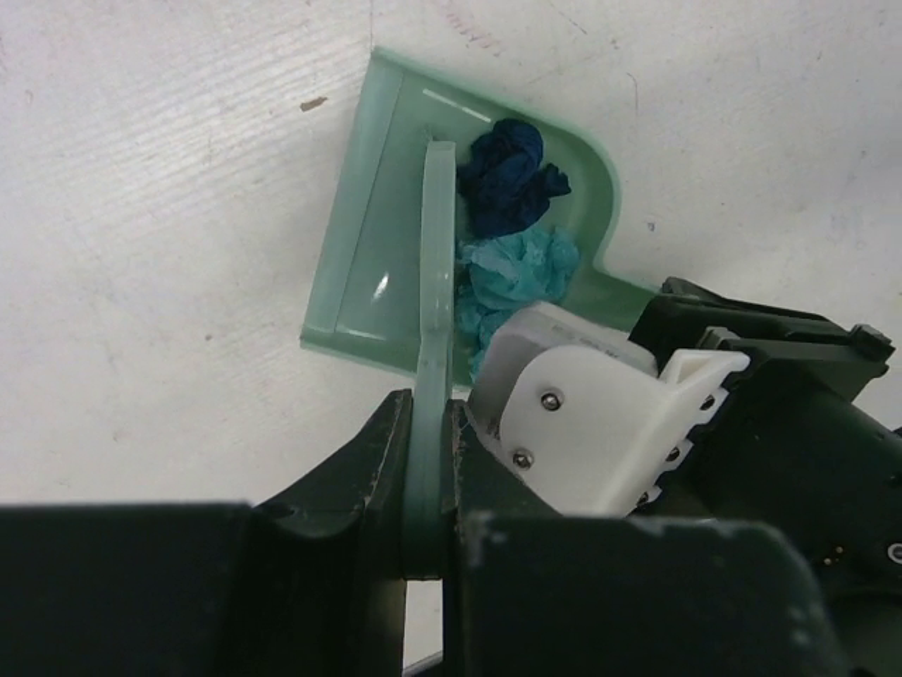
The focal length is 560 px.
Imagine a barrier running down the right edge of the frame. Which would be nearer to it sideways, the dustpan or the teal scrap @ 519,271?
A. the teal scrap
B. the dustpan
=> A
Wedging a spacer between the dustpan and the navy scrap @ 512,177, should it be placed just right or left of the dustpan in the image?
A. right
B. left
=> A
